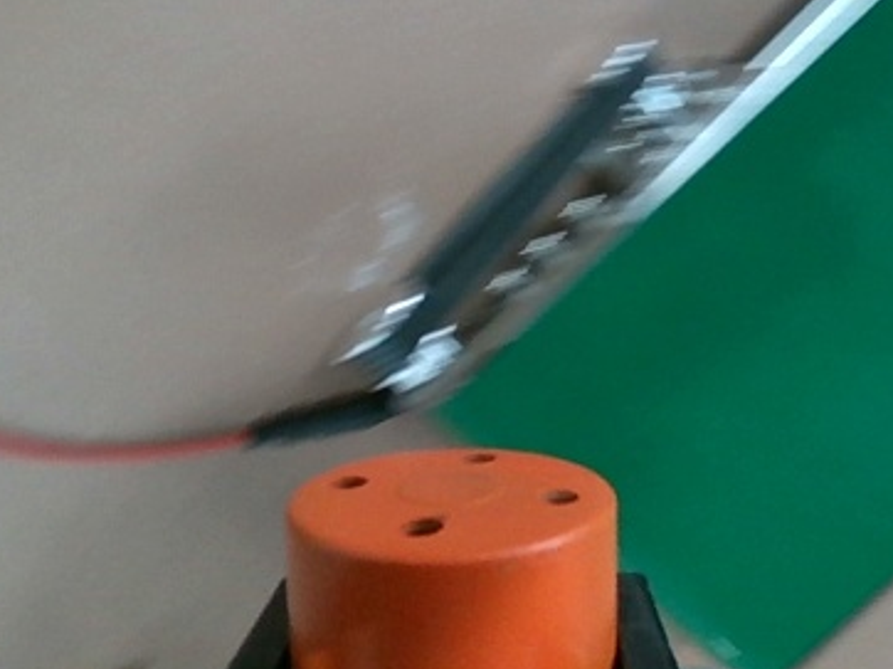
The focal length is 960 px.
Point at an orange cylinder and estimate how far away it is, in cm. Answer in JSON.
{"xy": [450, 571], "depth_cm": 11.1}
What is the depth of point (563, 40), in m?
0.313
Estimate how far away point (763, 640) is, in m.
0.304
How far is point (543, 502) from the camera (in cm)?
13.1
